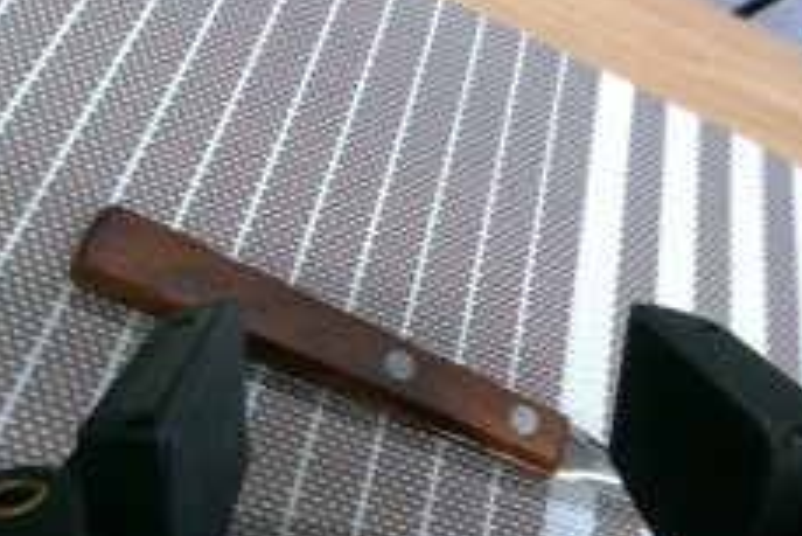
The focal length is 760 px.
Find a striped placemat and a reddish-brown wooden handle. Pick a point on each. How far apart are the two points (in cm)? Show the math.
Striped placemat: pixel (187, 68), depth ~ 16.9 cm
Reddish-brown wooden handle: pixel (145, 268), depth ~ 13.7 cm
Offset in the image plane ~ 4.8 cm
Depth offset = 16.9 - 13.7 = 3.2 cm
Distance = sqrt(offset in the image plane**2 + depth offset**2) = sqrt(4.8**2 + 3.2**2) = 5.8 cm
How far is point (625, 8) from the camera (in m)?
0.234
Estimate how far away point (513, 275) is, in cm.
17.5
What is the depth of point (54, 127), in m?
0.153
